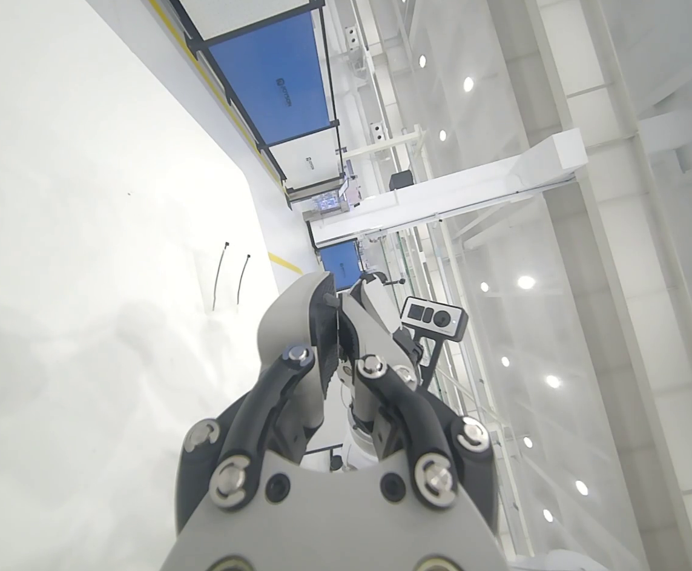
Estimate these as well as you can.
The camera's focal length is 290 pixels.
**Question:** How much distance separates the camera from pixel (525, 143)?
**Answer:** Roughly 280.7 centimeters.

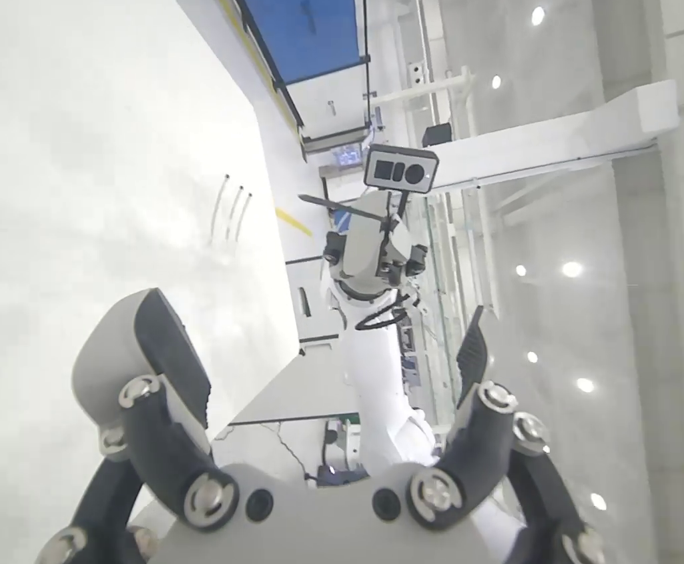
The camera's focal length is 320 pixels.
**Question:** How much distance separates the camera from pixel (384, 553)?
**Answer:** Roughly 5.3 centimeters.

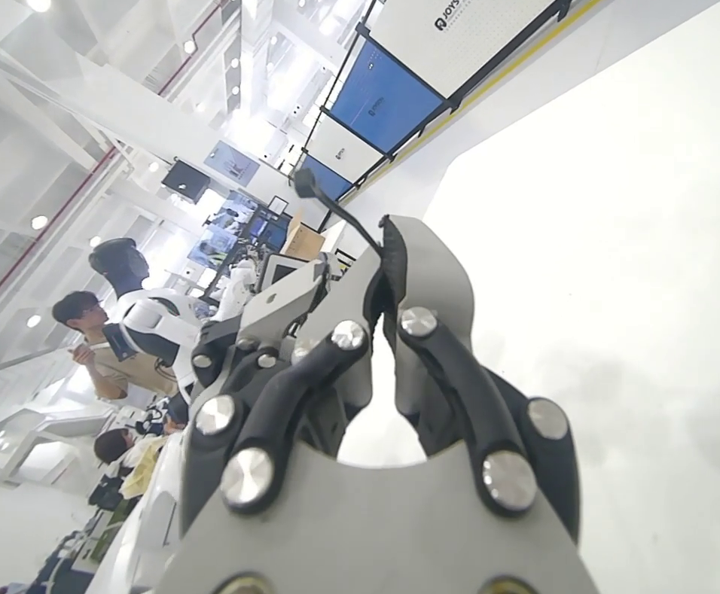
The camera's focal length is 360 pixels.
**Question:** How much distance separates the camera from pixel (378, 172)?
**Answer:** Roughly 406.7 centimeters.

